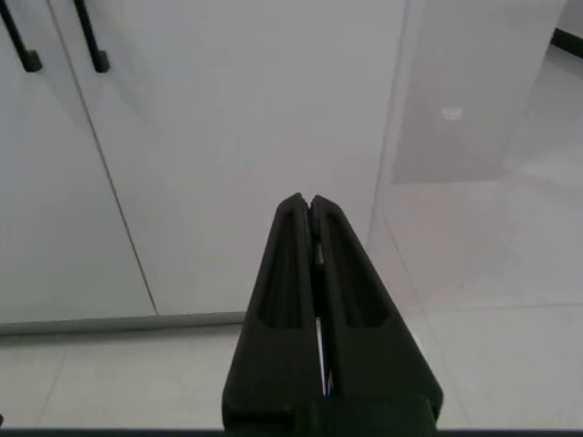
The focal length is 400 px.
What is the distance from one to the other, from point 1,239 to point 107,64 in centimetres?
35.2

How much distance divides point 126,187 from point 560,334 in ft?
2.814

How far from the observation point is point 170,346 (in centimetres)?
78.7

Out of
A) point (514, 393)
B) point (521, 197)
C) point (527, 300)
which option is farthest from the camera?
point (521, 197)

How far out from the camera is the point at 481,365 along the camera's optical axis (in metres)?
0.760

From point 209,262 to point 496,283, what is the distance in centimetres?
65.5

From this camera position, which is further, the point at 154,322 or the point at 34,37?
the point at 154,322

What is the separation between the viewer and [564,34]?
2.021m

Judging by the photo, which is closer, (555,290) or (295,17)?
(295,17)

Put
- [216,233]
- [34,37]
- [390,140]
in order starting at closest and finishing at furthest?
[34,37]
[390,140]
[216,233]

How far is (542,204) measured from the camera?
109.5 cm

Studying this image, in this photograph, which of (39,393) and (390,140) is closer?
(390,140)

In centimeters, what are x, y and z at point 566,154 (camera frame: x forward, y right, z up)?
(126.5, 86.4, 20.0)

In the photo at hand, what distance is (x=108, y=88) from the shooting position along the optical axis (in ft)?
1.470

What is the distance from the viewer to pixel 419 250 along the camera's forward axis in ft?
3.197

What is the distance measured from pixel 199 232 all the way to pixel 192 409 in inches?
13.36

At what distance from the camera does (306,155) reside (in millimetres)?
515

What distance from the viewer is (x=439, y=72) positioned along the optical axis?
3.359 ft

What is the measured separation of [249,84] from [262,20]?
0.229ft

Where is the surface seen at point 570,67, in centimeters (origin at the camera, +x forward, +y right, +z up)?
(174.7, 120.9, 65.7)

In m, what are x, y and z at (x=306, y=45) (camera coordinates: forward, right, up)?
(0.429, 0.016, 0.186)

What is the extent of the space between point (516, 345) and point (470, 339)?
8.7cm

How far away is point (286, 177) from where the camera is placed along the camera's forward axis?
534mm
